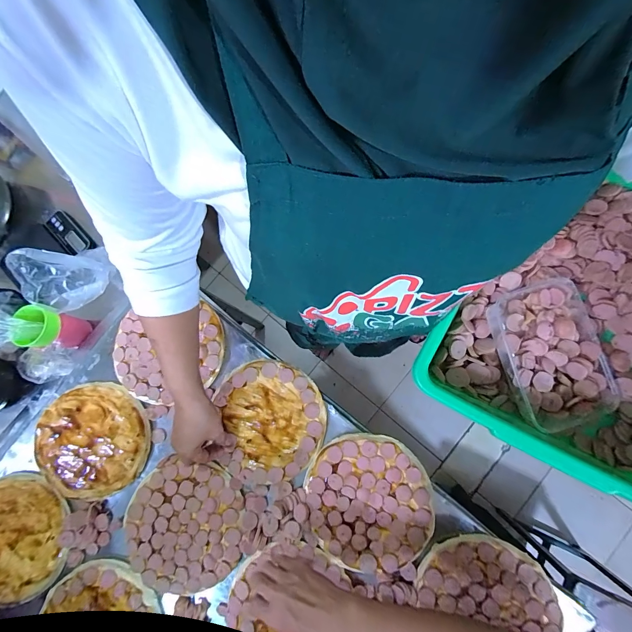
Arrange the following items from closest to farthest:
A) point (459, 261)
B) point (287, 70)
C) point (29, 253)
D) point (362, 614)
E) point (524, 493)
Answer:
1. point (287, 70)
2. point (459, 261)
3. point (362, 614)
4. point (29, 253)
5. point (524, 493)

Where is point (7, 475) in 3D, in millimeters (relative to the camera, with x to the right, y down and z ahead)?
(-557, 287, 583)

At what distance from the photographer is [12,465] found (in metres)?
0.593

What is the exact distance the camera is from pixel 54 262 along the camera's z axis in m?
0.605

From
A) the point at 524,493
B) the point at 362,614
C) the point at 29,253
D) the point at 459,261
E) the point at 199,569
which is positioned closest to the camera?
the point at 459,261

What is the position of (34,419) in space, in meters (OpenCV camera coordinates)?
(-0.537, 0.197, 0.615)

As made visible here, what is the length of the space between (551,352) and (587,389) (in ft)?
0.191

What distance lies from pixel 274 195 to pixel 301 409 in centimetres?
41.7

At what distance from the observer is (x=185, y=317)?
0.434 meters

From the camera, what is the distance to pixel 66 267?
61.6 cm

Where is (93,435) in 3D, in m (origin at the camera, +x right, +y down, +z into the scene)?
(-0.393, 0.211, 0.570)

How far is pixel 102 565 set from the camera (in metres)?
0.547

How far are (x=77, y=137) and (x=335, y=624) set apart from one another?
1.755ft

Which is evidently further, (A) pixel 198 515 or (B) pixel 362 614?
(A) pixel 198 515

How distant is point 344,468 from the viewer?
0.515 metres

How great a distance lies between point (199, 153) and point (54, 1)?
0.077 metres

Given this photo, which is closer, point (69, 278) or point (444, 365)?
point (444, 365)

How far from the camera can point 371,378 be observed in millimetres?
1340

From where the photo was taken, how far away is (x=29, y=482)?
1.869 ft

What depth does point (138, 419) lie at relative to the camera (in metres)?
0.570

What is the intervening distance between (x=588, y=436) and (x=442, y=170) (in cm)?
43.2

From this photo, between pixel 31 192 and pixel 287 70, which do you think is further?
pixel 31 192

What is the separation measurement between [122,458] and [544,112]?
2.272 ft
